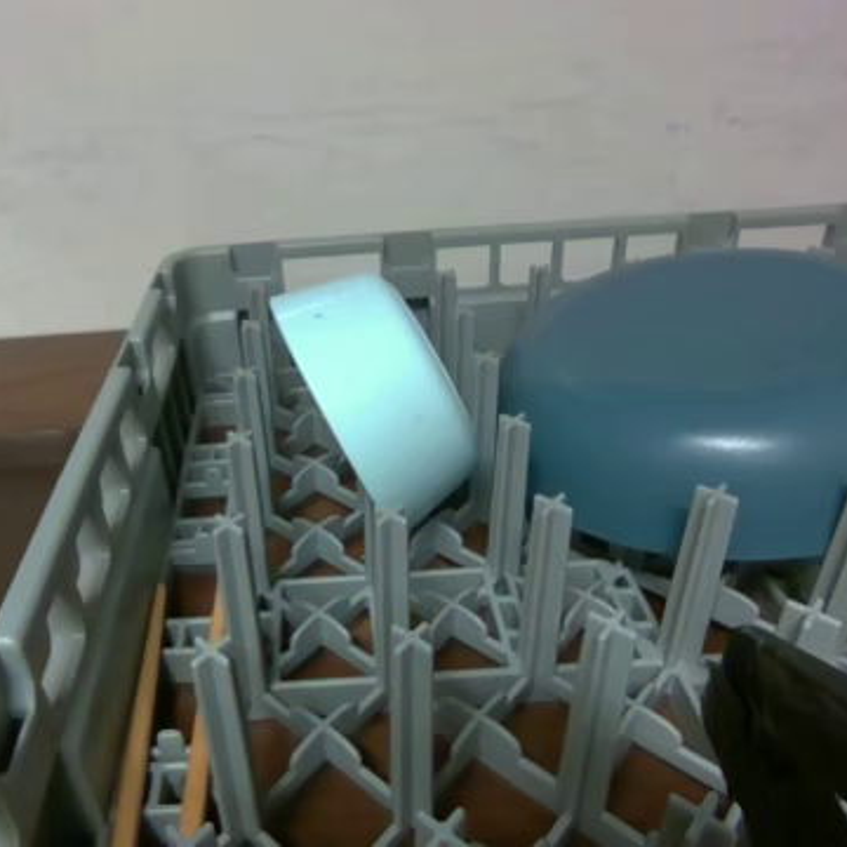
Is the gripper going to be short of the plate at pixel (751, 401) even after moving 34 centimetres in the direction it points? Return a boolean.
False

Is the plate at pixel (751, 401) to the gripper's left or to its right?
Right.

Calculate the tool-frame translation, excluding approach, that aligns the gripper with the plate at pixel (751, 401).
15.6 centimetres right, then 3.7 centimetres down.

